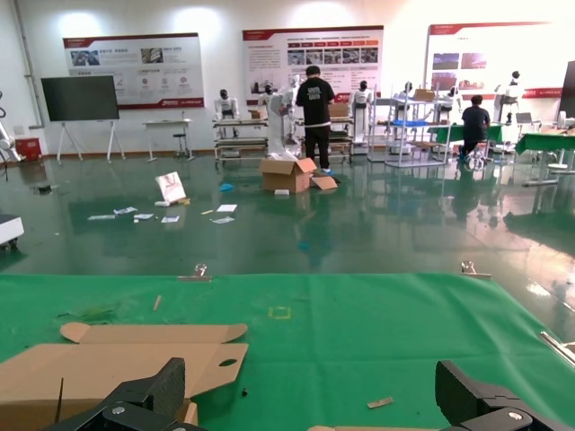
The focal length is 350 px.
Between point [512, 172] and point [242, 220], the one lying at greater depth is point [512, 172].
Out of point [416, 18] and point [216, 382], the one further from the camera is point [416, 18].
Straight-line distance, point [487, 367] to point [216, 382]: 0.37 meters.
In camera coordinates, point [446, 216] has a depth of 3.94 meters.
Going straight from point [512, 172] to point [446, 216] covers 3.06 meters.
